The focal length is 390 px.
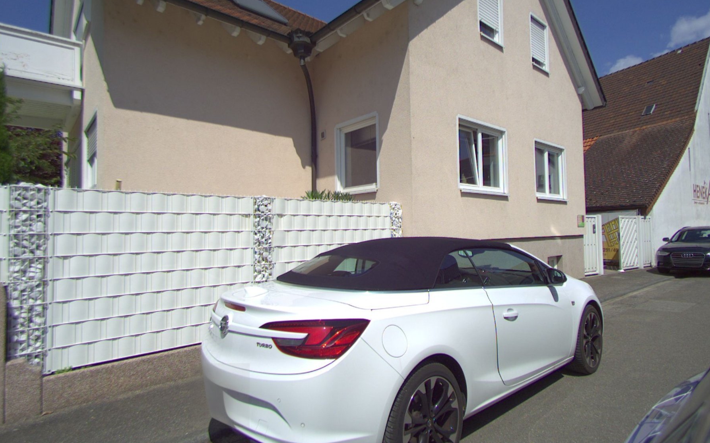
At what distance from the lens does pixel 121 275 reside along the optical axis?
3.92m

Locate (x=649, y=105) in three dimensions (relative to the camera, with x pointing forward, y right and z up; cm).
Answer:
(2060, 1525, 581)

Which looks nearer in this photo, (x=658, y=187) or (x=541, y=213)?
(x=541, y=213)

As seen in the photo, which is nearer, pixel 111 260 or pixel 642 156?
pixel 111 260

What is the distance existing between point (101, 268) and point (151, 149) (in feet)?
10.7

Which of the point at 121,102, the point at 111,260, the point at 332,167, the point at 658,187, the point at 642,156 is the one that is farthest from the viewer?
the point at 642,156

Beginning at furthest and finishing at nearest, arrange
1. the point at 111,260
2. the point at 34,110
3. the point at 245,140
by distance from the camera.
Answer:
the point at 34,110
the point at 245,140
the point at 111,260

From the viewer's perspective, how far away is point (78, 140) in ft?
19.7

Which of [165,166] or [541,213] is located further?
[541,213]

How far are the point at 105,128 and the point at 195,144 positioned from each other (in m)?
1.40

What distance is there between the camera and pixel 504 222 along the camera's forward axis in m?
8.39

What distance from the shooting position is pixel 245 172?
757cm

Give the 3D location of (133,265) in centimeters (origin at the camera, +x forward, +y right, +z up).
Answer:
(400, -226, -43)

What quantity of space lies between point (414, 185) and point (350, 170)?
3.60 metres

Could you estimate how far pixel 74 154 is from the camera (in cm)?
502

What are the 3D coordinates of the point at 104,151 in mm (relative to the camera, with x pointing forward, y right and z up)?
(6049, -3898, 1050)

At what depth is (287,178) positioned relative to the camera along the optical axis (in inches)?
322

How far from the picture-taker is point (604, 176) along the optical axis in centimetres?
1718

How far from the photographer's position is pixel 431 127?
6.88 meters

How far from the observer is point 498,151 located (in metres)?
8.65

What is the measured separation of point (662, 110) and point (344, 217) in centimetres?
2115

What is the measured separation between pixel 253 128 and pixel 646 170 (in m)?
15.8

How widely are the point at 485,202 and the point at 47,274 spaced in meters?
7.04
